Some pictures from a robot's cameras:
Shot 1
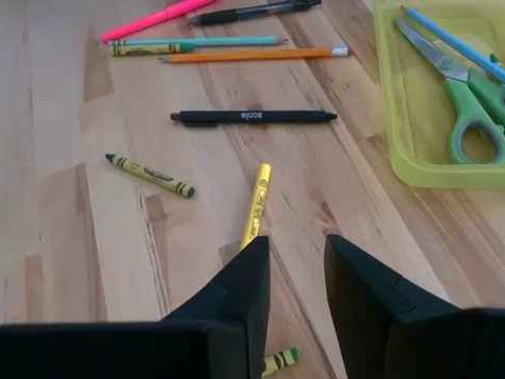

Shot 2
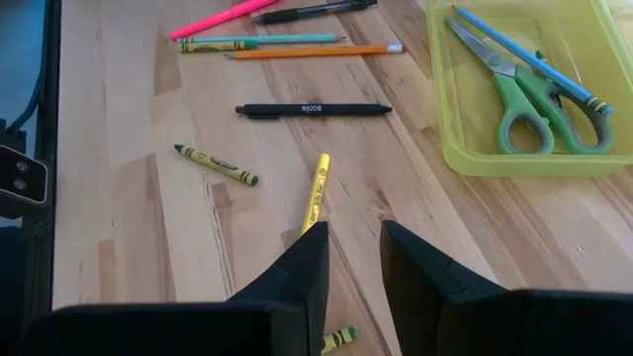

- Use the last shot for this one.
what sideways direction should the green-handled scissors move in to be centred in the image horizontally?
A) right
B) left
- B
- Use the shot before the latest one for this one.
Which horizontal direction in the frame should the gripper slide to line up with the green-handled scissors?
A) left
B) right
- B
